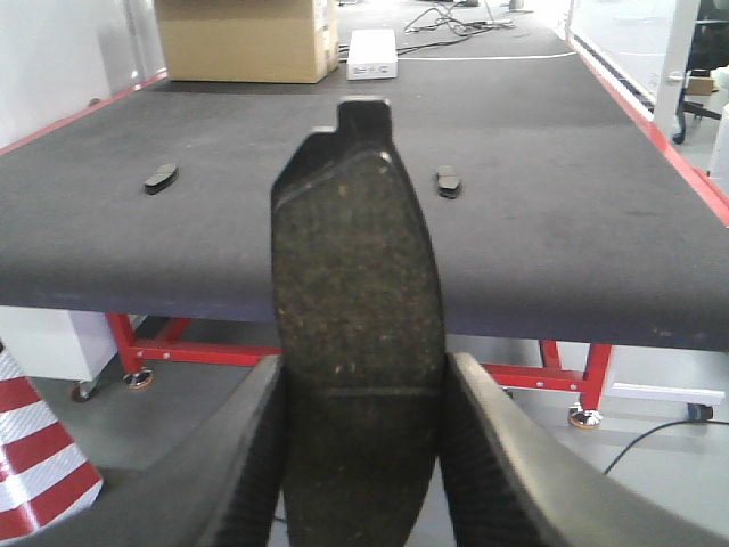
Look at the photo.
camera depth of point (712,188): 79.9 centimetres
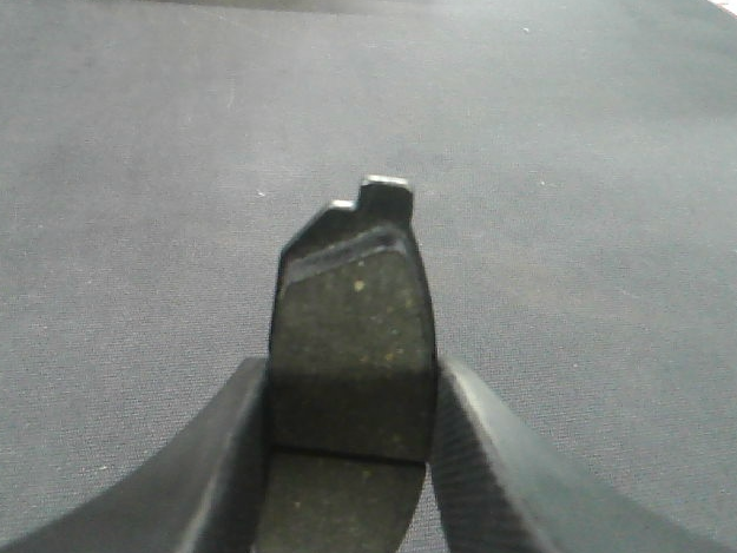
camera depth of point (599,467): 36.8 centimetres
